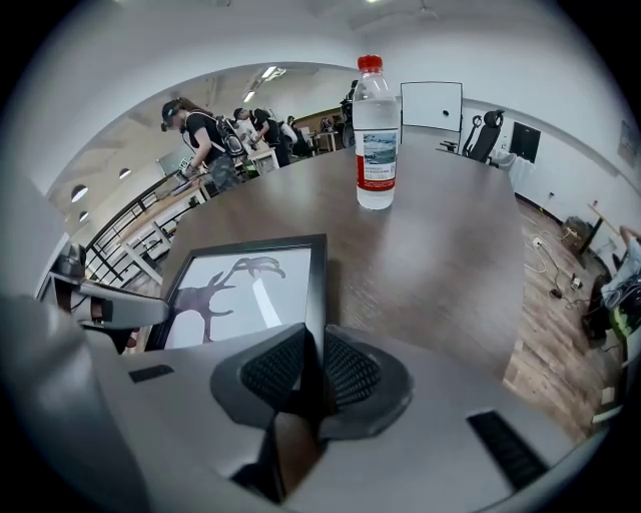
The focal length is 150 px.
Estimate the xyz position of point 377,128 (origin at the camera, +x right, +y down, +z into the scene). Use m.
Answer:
(0.074, -0.159, 0.156)

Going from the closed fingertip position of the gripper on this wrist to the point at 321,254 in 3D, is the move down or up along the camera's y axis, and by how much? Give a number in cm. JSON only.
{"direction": "up", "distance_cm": 5.1}

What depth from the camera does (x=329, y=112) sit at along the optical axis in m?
3.20

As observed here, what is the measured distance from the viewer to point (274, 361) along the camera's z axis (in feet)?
0.23

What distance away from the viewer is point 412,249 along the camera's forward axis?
0.562 feet

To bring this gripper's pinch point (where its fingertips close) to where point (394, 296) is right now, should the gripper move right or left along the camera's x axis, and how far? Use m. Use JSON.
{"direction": "right", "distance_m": 0.080}

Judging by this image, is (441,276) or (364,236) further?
(364,236)

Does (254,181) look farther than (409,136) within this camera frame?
No

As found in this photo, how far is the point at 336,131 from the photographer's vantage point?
3.34 meters

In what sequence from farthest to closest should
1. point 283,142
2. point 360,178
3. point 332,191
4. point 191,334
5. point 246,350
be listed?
point 283,142 > point 332,191 > point 360,178 > point 191,334 > point 246,350

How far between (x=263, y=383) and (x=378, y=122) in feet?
0.89

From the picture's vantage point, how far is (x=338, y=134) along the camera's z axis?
3424mm

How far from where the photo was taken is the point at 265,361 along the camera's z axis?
65mm

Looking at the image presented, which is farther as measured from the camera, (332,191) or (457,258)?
(332,191)

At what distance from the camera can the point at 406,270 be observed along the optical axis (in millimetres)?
154

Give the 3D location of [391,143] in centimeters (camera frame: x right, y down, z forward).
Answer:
(9.7, -14.7, 16.7)

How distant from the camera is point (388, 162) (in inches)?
7.33

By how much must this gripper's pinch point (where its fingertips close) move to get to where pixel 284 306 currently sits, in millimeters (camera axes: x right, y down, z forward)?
(-23, -7, 17)

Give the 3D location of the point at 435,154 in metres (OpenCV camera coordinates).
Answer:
(0.499, -0.422, 0.491)

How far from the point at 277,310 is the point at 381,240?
0.15 m

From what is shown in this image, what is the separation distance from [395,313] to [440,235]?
0.14 metres

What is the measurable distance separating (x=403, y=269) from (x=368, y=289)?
0.157 feet

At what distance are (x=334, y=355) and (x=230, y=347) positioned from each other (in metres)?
0.06

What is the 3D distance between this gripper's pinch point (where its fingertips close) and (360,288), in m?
0.07

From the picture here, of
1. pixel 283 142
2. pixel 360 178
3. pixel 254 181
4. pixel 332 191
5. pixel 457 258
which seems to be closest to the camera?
pixel 457 258

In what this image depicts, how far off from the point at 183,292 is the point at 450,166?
73.1 cm

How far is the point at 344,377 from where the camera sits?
76 mm
